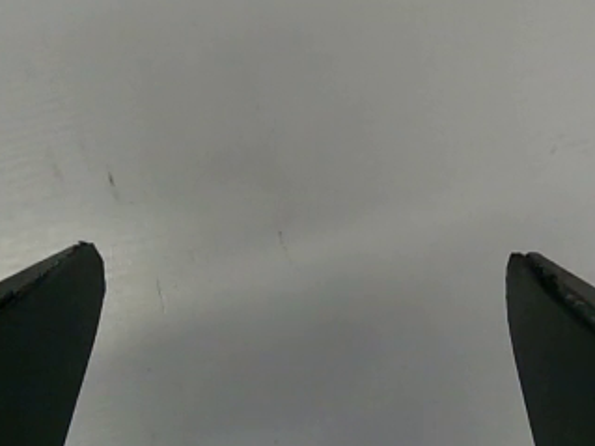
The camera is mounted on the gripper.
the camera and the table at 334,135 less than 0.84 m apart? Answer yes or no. Yes
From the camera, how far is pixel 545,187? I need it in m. 0.402 m
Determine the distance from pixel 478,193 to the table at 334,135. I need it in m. 0.085 m
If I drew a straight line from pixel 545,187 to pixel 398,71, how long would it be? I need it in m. 0.105 m
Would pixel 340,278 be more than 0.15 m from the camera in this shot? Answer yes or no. Yes
